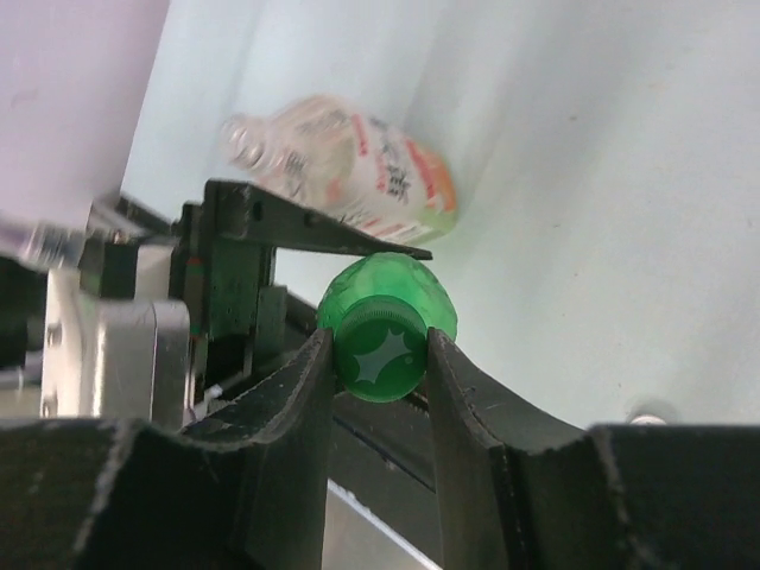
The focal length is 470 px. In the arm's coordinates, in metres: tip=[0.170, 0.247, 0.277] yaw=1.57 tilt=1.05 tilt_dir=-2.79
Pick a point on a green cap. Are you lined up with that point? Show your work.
Green cap: at (381, 337)
Going straight down, the gripper lands at: (381, 340)
Gap right in the picture ≈ 0.003 m
Gap up in the picture ≈ 0.001 m
Picture right, in the arm's axes = (cos(yaw), sin(yaw)) = (cos(1.57), sin(1.57)) = (0.001, 1.000)
Picture up, in the arm's axes = (-sin(yaw), cos(yaw)) = (-1.000, 0.001)
Move = gap right × picture right + gap up × picture up = 0.003 × (0.001, 1.000) + 0.001 × (-1.000, 0.001) = (-0.001, 0.003) m
New position = tip + move = (0.170, 0.247) + (-0.001, 0.003) = (0.169, 0.250) m
Length of the move = √((-0.001)² + 0.003²) = 0.003 m
Lined up (within 0.02 m)? 0.003 < 0.02, so yes
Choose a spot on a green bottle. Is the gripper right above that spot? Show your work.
Green bottle: at (381, 305)
Going straight down, the gripper lands at: (381, 340)
Gap right in the picture ≈ 0.002 m
Gap up in the picture ≈ 0.011 m
Picture right, in the arm's axes = (cos(yaw), sin(yaw)) = (cos(1.57), sin(1.57)) = (0.001, 1.000)
Picture up, in the arm's axes = (-sin(yaw), cos(yaw)) = (-1.000, 0.001)
Move = gap right × picture right + gap up × picture up = 0.002 × (0.001, 1.000) + 0.011 × (-1.000, 0.001) = (-0.011, 0.002) m
New position = tip + move = (0.170, 0.247) + (-0.011, 0.002) = (0.159, 0.249) m
Length of the move = √((-0.011)² + 0.002²) = 0.011 m
Lined up (within 0.02 m)? 0.011 < 0.02, so yes
